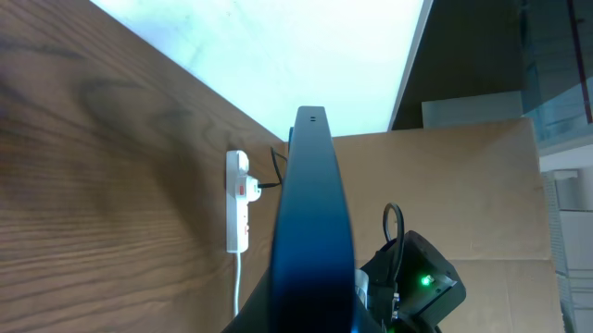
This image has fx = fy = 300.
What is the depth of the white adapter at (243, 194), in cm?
61.5
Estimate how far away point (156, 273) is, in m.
0.389
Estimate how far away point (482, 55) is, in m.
0.786
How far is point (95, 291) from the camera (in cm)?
29.9
